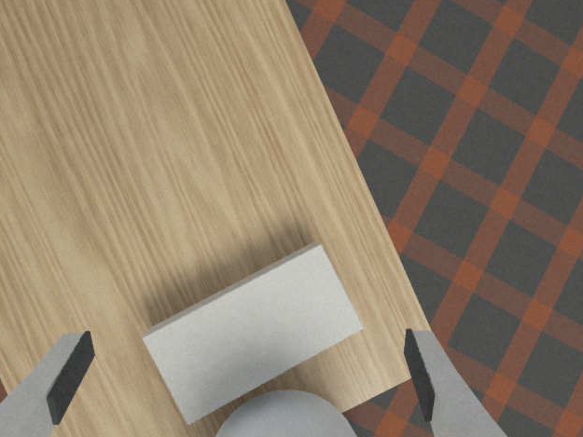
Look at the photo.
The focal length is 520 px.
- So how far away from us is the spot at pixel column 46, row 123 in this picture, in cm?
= 25.8
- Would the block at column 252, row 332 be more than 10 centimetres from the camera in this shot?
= yes
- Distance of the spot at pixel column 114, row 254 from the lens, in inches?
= 10.2
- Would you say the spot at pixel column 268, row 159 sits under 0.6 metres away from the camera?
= yes
